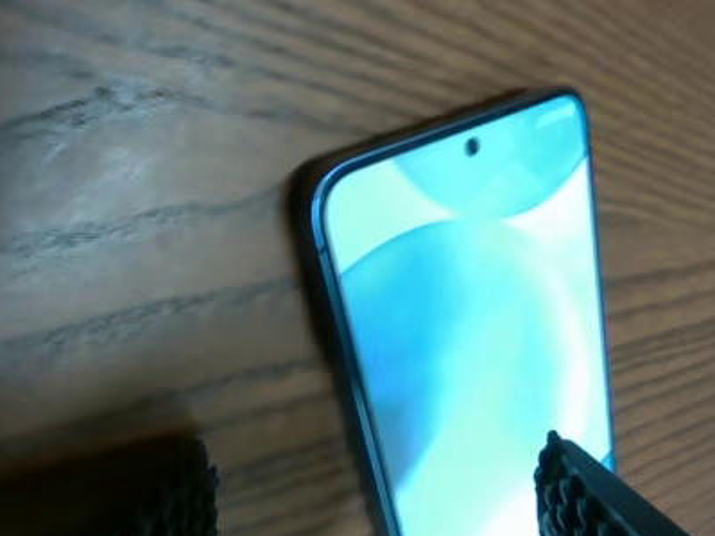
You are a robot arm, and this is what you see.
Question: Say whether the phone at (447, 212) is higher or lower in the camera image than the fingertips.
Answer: higher

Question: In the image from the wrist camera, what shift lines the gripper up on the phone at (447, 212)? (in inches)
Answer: 0.7 to the right, then 1.3 up

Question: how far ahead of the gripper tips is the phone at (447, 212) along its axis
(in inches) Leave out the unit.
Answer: 1.4

